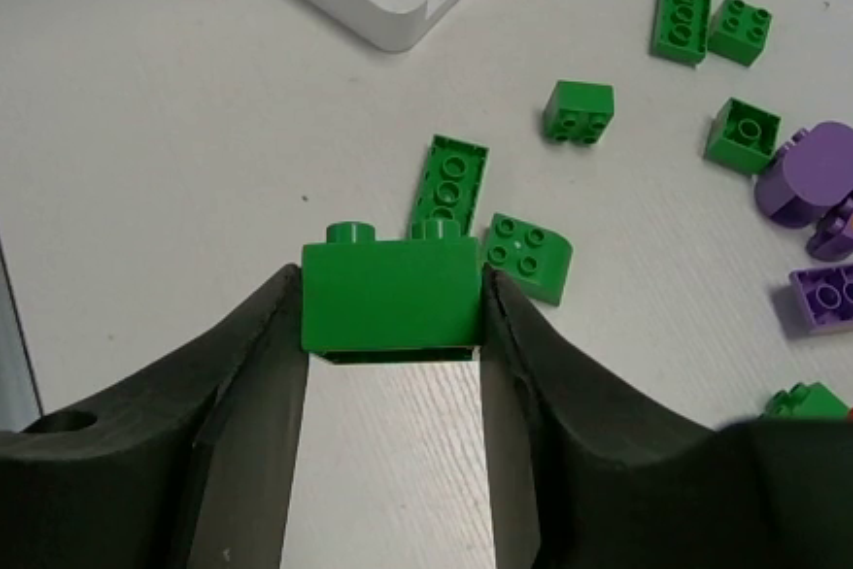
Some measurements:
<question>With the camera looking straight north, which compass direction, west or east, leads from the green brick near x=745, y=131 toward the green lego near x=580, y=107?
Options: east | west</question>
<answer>west</answer>
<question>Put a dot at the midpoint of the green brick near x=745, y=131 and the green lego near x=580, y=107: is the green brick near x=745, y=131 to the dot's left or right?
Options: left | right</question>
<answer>right</answer>
